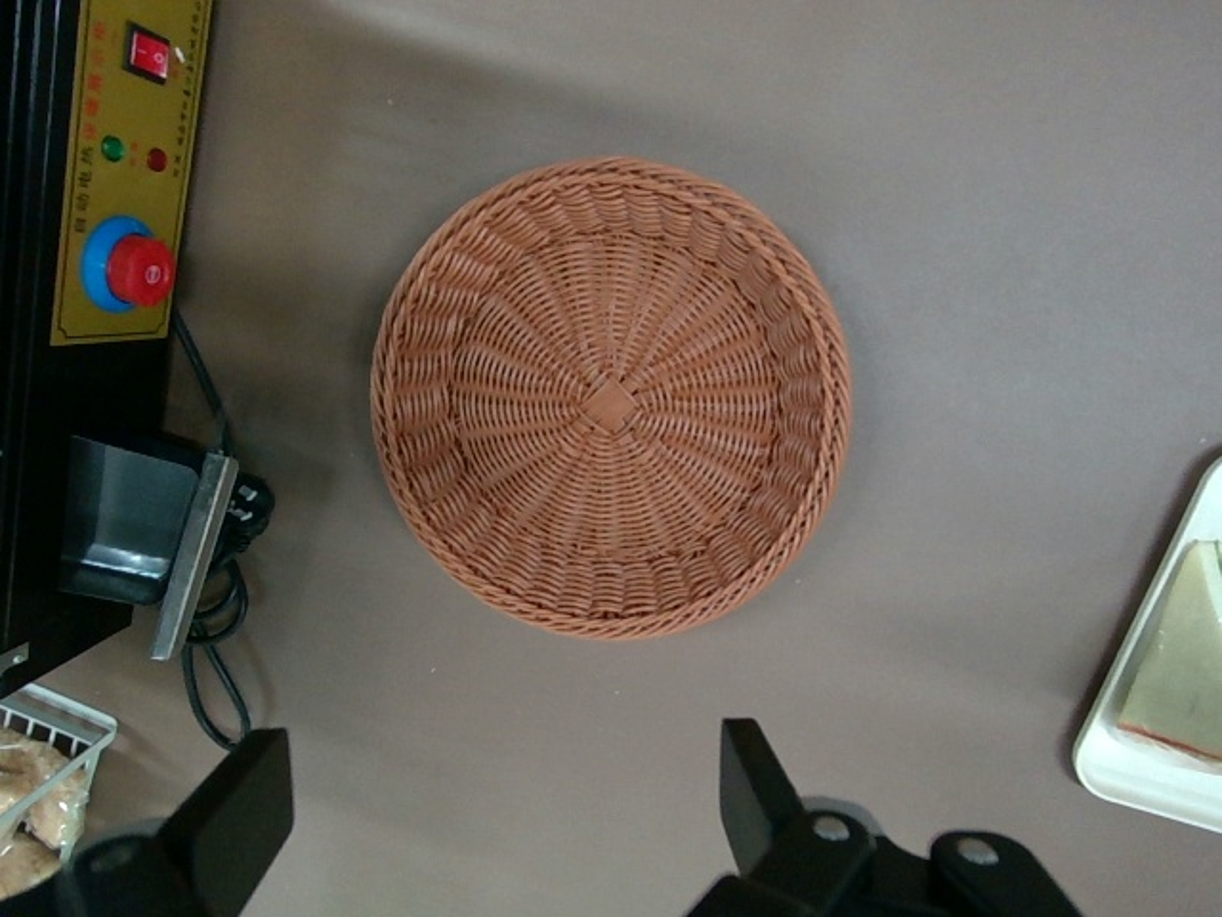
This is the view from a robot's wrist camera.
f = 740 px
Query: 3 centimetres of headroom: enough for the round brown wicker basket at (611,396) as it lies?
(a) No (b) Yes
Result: a
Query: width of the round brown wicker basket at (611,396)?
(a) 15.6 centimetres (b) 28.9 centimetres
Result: b
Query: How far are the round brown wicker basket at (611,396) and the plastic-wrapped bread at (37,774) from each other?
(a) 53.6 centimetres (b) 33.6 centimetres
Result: a
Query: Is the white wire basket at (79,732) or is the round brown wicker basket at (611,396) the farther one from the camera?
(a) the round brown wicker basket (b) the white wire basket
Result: b
